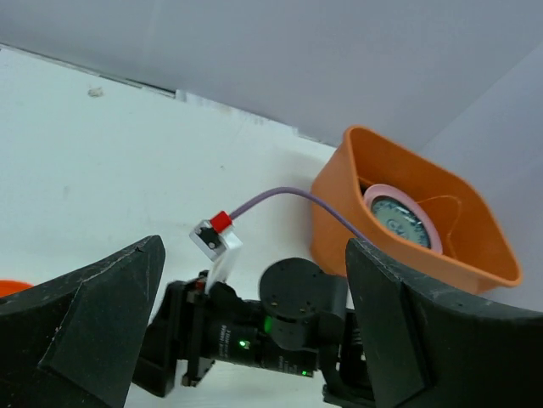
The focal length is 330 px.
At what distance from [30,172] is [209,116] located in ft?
1.198

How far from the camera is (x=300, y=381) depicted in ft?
1.506

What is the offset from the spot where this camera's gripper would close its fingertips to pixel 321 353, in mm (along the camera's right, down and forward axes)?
(52, 104, 126)

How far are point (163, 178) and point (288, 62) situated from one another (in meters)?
0.386

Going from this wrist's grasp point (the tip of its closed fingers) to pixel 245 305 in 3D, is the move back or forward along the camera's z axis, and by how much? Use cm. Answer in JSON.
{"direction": "forward", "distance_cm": 16.0}

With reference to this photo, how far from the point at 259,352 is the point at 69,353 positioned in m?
0.242

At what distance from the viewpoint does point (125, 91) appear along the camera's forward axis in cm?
64.4

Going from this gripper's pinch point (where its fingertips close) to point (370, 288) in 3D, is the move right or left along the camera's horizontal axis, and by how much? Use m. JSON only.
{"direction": "right", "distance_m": 0.041}

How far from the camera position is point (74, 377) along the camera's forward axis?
0.083m

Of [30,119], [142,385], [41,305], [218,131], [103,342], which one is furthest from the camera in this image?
[218,131]

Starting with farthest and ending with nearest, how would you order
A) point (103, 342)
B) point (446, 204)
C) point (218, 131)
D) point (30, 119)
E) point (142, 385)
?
point (446, 204) → point (218, 131) → point (30, 119) → point (142, 385) → point (103, 342)

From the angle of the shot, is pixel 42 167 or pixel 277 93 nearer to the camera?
pixel 42 167

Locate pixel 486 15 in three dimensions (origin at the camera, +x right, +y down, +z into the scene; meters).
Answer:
(0.473, -0.408, 0.704)

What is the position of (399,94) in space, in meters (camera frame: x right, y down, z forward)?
(0.343, -0.287, 0.847)

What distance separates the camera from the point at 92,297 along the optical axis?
0.091 meters

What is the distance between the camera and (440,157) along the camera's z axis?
95.8 centimetres

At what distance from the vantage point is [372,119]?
0.904 metres

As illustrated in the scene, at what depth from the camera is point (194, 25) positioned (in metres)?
0.631

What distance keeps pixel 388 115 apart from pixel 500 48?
0.922ft

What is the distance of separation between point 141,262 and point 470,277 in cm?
57.7

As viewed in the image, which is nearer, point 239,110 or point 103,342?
point 103,342

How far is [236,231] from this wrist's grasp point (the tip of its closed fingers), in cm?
41.7

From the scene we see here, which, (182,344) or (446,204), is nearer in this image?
(182,344)

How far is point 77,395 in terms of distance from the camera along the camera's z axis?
8.6 cm

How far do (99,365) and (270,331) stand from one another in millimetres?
185

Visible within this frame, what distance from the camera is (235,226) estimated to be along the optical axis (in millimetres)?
569

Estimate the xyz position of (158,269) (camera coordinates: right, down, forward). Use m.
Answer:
(-0.047, 0.027, 0.146)
